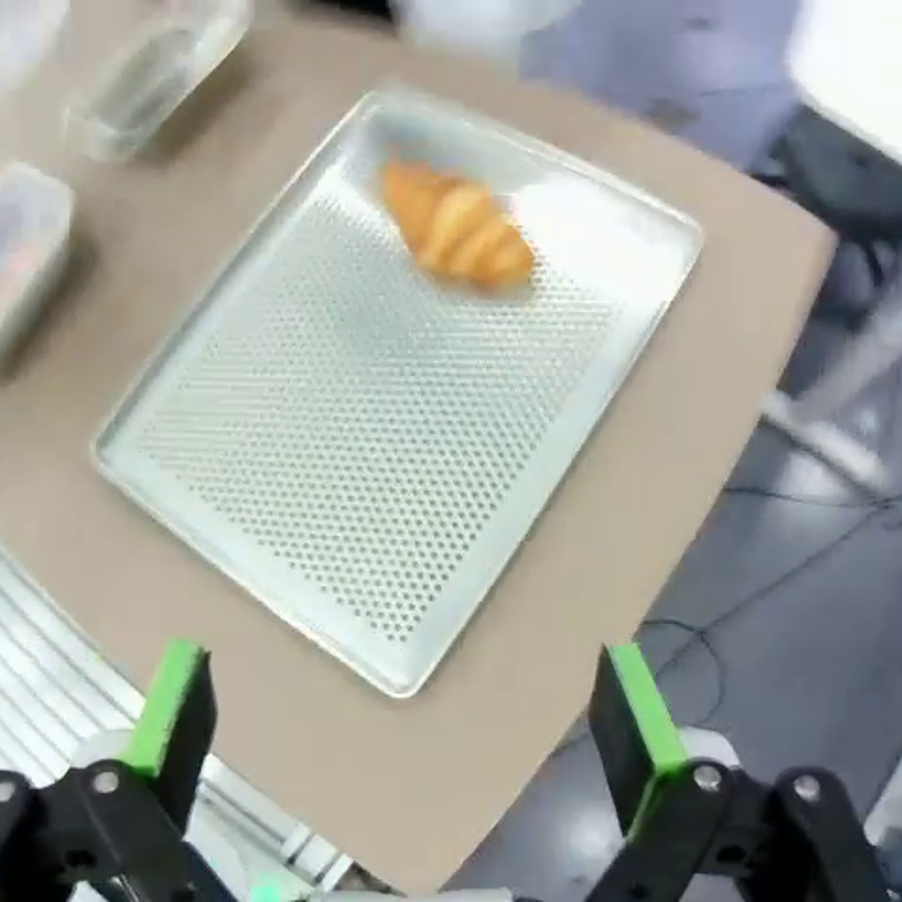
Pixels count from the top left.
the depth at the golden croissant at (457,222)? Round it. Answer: About 45 centimetres
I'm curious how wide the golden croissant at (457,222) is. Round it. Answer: About 8 centimetres
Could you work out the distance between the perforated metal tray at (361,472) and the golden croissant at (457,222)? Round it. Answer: About 19 centimetres
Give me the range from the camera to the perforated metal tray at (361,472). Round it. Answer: About 47 centimetres
